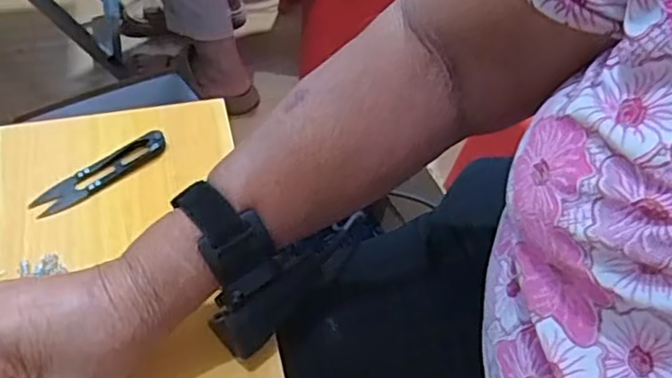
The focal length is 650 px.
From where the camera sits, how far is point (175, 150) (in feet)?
1.616

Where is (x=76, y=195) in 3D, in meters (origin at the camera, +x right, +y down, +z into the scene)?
(-0.182, 0.005, 0.458)

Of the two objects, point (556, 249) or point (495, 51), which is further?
point (495, 51)

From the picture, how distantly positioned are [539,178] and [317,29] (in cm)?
85.6

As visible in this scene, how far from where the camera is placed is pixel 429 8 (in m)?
0.336

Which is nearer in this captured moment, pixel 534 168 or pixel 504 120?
pixel 534 168

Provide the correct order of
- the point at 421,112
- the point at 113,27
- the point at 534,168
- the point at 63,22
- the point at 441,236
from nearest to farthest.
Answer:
the point at 534,168, the point at 421,112, the point at 441,236, the point at 63,22, the point at 113,27

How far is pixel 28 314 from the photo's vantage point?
1.034 feet

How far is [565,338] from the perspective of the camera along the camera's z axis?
11.51 inches

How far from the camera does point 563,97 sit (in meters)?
0.297

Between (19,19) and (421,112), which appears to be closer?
(421,112)

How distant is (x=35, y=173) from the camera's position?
46.7 cm

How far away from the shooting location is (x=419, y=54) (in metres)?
0.346

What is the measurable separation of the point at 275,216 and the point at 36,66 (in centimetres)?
111.2

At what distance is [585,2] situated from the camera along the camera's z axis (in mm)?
271

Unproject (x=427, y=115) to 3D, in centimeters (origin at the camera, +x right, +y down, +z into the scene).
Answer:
(5.0, -4.0, 35.5)

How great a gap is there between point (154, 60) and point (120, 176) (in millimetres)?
806

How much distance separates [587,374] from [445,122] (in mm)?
151

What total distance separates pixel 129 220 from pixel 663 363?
344mm

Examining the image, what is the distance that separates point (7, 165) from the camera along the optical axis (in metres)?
0.472

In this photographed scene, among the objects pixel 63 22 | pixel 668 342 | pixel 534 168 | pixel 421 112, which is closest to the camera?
pixel 668 342

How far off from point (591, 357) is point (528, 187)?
3.08 inches

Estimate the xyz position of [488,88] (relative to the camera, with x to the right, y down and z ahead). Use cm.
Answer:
(8.0, -5.3, 34.0)
